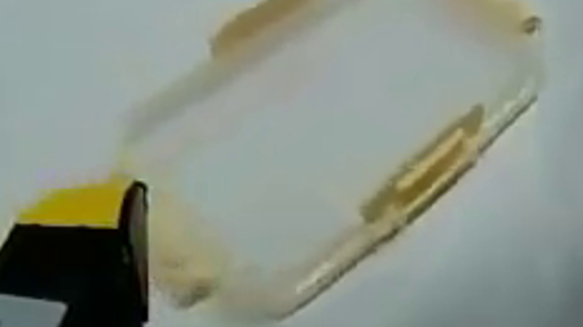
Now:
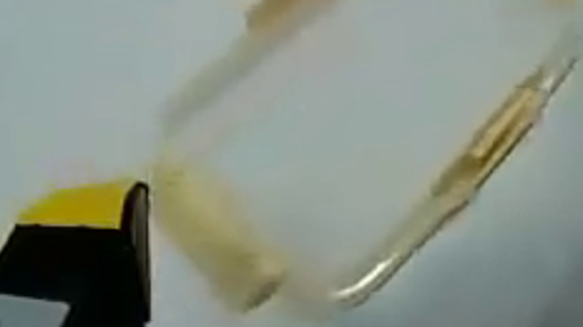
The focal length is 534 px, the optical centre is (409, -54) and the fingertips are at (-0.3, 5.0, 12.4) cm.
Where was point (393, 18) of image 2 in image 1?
[353, 52]
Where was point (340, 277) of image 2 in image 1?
[274, 287]
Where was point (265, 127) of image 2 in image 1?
[220, 143]
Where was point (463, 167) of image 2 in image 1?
[391, 197]
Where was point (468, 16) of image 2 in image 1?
[424, 55]
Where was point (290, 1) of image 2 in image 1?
[255, 28]
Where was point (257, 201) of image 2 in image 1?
[208, 211]
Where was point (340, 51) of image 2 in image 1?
[299, 78]
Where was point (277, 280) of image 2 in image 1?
[210, 284]
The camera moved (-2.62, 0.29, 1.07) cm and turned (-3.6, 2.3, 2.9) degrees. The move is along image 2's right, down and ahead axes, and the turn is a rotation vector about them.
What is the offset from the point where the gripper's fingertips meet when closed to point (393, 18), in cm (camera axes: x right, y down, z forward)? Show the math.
In image 1: (353, 52)
Lens distortion: small
With the camera's turn undone = (353, 52) rotated by (3.6, -2.3, -2.9) degrees = (337, 21)
Shift in x = 337 - 393 = -56 px
Pixels from centre = 337 - 409 = -72 px
Depth = (focal length * move right - pixels from centre * move ahead) / shift = (534 * (-2.62) - (-72) * 1.07) / (-56) = (-1399.08 - (-77.04)) / (-56) = -1322.04 / (-56) = 23.6 cm
Right of the camera = (x - centre x) * depth / focal length = (393 - 409) * 23.6 / 534 = -0.7 cm
Down from the camera = (y - centre y) * depth / focal length = (18 - (-54)) * 23.6 / 534 = 3.2 cm
From the fingertips = (right, down, depth) - fingertips = (-0.7, 3.2, 23.6) - (-0.3, 5.0, 12.4) = (-0.4, -1.8, 11.2) cm
If I closed now, would that point be between the fingertips? no
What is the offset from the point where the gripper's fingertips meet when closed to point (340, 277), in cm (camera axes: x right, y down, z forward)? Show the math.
In image 1: (274, 287)
Lens distortion: too large to triangulate
Depth ≈ 15.5 cm
Right of the camera ≈ -2.3 cm
Down from the camera ≈ 11.2 cm
From the fingertips = (right, down, depth) - fingertips = (-2.3, 11.2, 15.5) - (-0.3, 5.0, 12.4) = (-2.0, 6.2, 3.1) cm
If I closed now, would that point be between the fingertips? no
